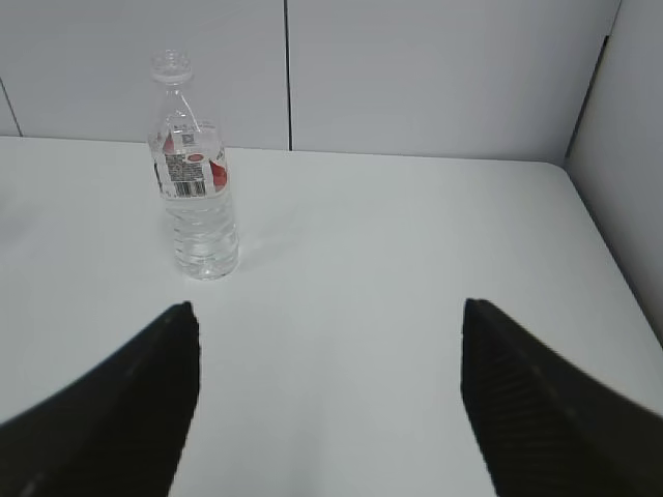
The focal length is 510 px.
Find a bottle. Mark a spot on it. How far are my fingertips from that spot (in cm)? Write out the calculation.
Where the fingertips would meet: at (328, 336), depth ≈ 12.1 cm
Bottle: at (184, 142), depth ≈ 43.5 cm
Forward = object depth − fingertip depth = 43.5 − 12.1 = 31.4 cm
Right of the fingertips ≈ -12.6 cm
Down from the fingertips ≈ -10.0 cm
Total distance = √(forward² + right² + down²) = √(31.4² + (-12.6)² + (-10.0)²) = 35.3 cm
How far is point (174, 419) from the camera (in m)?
0.104
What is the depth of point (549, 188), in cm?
67.9
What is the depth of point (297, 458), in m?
0.373
